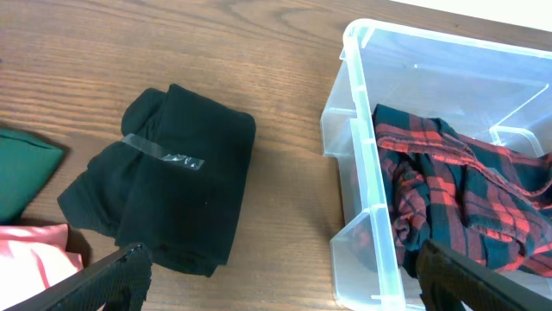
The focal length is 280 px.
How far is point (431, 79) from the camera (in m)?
0.332
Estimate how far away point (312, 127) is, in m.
0.373
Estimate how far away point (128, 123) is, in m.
0.281
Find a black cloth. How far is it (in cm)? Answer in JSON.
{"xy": [161, 204], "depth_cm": 24.4}
